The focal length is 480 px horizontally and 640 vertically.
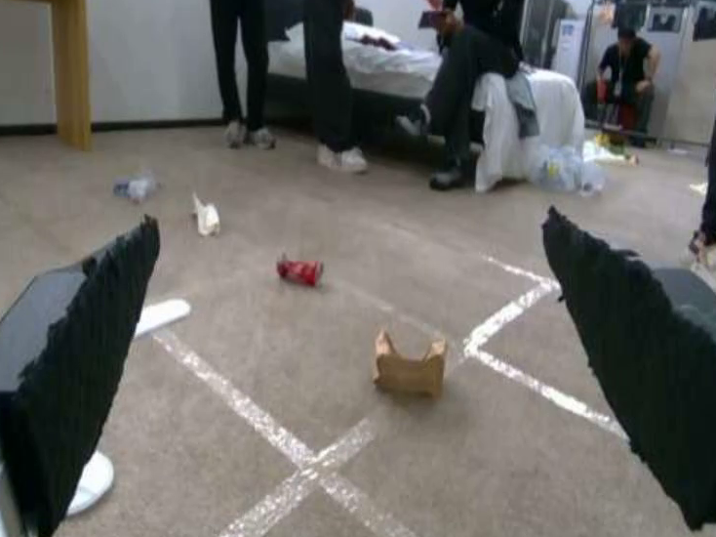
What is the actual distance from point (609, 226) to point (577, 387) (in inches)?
61.00

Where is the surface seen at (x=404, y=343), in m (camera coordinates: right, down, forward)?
(0.110, 0.135, 1.178)

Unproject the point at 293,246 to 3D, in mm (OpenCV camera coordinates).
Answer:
(-225, -57, 1627)

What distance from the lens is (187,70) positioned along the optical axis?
3.220m

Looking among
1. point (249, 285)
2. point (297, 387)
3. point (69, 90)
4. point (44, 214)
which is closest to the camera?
point (297, 387)

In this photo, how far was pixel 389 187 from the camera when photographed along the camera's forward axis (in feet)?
8.247

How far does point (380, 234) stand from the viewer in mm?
1846

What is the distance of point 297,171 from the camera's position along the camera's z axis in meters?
2.575

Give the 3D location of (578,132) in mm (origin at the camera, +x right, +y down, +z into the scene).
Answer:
(1635, -765, 3657)

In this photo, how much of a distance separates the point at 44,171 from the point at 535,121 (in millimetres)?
2628

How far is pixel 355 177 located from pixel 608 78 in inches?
175.46

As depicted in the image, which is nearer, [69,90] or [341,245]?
[341,245]

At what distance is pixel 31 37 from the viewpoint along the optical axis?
2.462 metres

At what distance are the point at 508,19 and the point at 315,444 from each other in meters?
2.560

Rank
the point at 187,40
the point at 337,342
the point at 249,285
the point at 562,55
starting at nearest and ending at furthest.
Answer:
the point at 337,342, the point at 249,285, the point at 187,40, the point at 562,55

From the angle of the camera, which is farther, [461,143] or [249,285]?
[461,143]

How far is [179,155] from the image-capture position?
8.392 feet

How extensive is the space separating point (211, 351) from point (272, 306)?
0.243 meters

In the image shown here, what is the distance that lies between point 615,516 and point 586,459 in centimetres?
11.3

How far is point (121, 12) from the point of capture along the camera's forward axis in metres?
2.788

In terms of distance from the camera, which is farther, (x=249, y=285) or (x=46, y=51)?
(x=46, y=51)

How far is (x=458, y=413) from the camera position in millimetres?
971

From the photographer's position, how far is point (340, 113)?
8.775ft
